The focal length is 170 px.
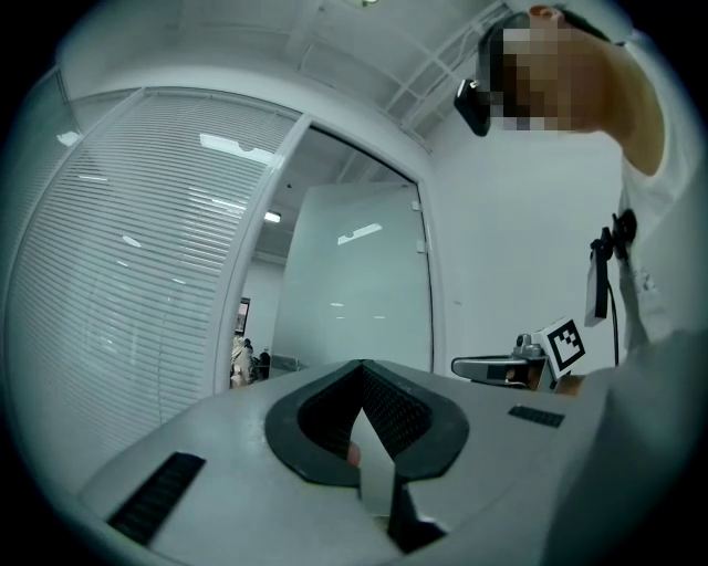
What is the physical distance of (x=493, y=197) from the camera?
850 mm

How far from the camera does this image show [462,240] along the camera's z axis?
3.349ft

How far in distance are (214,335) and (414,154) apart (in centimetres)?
175.2

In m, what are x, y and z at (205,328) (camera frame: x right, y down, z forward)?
(-0.386, 0.121, 0.334)

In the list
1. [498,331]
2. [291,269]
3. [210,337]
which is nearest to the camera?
[210,337]

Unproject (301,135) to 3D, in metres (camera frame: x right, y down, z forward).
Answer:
(-0.269, -0.726, 0.646)

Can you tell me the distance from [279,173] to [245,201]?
20.0 centimetres

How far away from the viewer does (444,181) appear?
1.238 metres

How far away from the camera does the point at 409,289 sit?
0.793m

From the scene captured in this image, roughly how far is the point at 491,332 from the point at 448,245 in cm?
59.3

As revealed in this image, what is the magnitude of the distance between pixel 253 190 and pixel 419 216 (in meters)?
0.918

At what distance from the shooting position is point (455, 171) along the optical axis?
1143 millimetres

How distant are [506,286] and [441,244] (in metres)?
0.448

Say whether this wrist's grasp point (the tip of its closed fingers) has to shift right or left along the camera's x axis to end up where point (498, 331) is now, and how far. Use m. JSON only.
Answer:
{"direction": "right", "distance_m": 0.757}

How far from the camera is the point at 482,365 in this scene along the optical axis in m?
0.178

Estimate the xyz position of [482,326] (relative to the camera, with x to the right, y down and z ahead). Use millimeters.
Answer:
(721, 255, 799)

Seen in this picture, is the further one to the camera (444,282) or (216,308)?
(444,282)

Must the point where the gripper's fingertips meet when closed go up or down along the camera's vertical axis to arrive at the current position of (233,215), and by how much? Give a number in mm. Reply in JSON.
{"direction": "up", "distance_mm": 261}

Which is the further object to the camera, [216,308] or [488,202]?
[488,202]

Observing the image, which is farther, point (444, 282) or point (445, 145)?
point (445, 145)

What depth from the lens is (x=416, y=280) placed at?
82.7cm

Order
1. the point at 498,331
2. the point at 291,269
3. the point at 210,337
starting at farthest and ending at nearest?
the point at 291,269 > the point at 498,331 > the point at 210,337

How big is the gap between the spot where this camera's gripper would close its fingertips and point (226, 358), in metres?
0.434

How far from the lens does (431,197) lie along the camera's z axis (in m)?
1.089

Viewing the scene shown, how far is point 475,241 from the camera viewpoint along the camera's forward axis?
940 mm

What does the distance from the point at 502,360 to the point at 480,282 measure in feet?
2.957

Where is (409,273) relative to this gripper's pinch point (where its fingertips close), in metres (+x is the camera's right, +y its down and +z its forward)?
(0.265, -0.096, 0.710)
